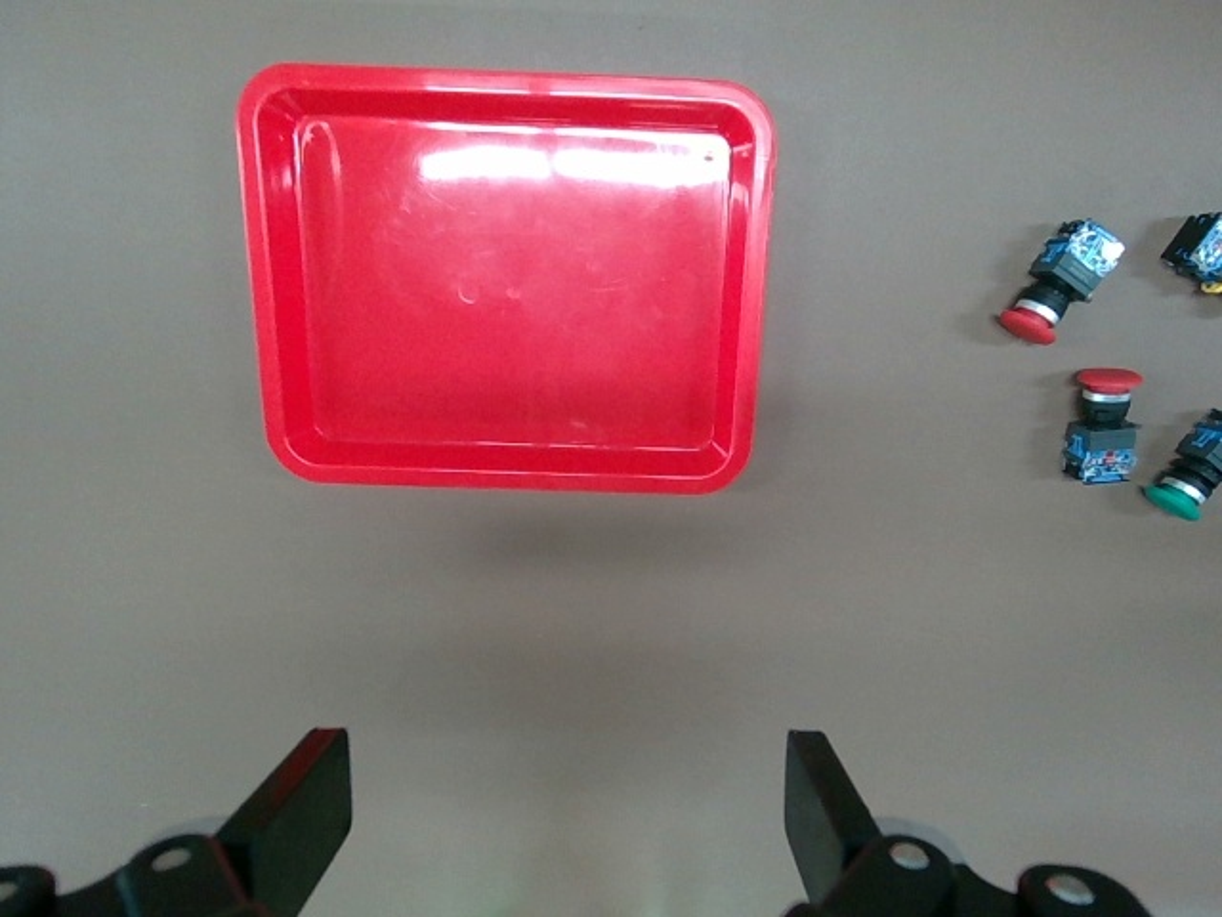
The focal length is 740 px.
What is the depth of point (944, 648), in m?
0.59
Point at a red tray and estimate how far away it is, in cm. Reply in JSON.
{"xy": [506, 266], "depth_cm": 50.3}
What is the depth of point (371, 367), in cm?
52.3
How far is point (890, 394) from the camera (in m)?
0.53
